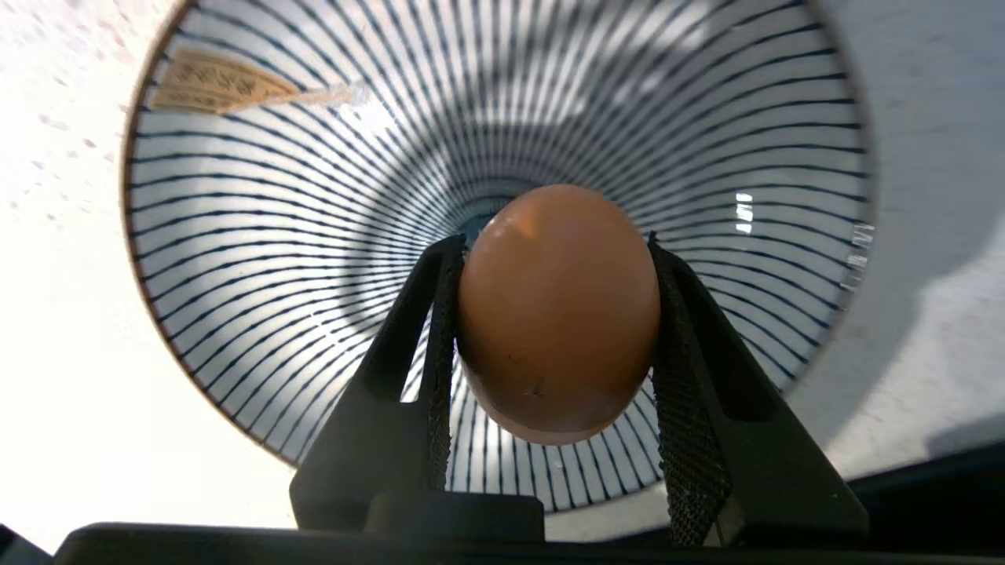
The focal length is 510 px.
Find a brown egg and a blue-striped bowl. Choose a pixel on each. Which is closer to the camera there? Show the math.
Brown egg: at (557, 314), depth ~ 9.7 cm
Blue-striped bowl: at (314, 157), depth ~ 13.1 cm
Depths: 9.7 < 13.1
Closer to the camera: brown egg
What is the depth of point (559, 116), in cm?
13.3
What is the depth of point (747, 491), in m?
0.069
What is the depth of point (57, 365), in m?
0.173
